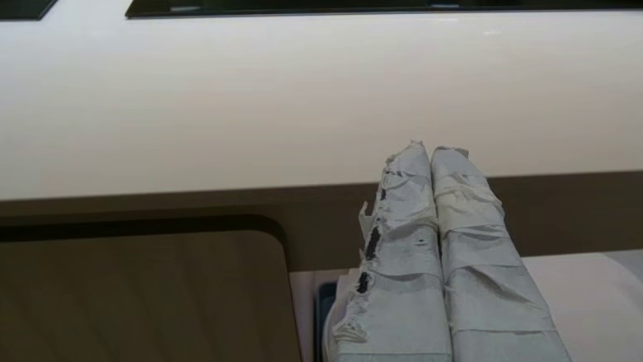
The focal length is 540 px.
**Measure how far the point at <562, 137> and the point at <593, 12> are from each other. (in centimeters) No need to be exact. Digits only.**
25

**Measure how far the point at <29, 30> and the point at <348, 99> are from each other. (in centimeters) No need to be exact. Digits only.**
34

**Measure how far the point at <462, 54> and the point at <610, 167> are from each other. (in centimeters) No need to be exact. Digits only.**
19

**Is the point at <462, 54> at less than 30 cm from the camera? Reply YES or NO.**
NO

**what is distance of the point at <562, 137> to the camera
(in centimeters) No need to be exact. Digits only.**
40

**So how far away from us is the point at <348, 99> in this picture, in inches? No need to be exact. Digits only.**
18

